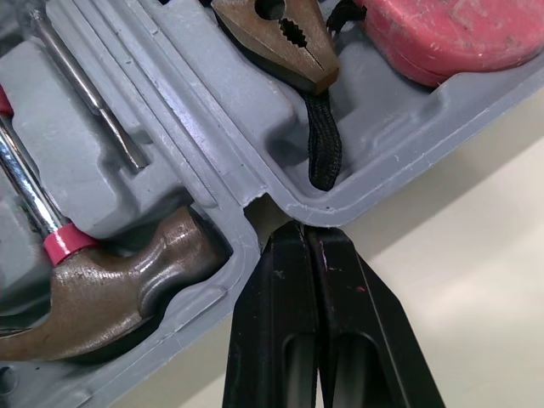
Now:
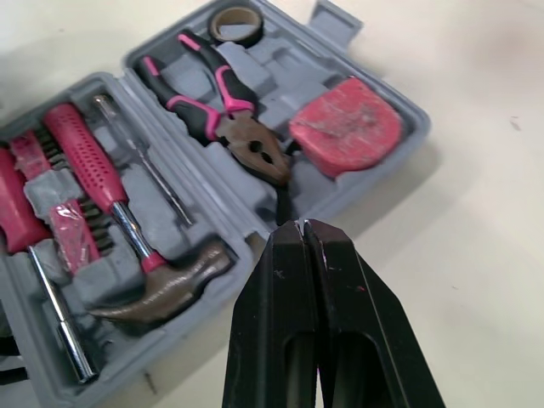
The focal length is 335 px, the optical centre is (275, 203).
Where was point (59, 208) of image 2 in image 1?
out of view
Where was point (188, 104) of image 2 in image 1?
out of view
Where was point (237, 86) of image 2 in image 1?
out of view
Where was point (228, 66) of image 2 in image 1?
out of view
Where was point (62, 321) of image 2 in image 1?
out of view
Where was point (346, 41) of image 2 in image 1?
out of view
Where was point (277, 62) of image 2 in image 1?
out of view
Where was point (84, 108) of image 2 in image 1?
out of view
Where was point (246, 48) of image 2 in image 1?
out of view
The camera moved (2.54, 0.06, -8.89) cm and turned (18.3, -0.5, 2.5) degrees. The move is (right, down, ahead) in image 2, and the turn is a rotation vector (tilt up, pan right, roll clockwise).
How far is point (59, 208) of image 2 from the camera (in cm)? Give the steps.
Same point in image 1: out of view, so can't triangulate
Depth by eye ≈ 20.3 cm
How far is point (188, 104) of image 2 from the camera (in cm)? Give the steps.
Same point in image 1: out of view, so can't triangulate
Depth by eye ≈ 22.2 cm
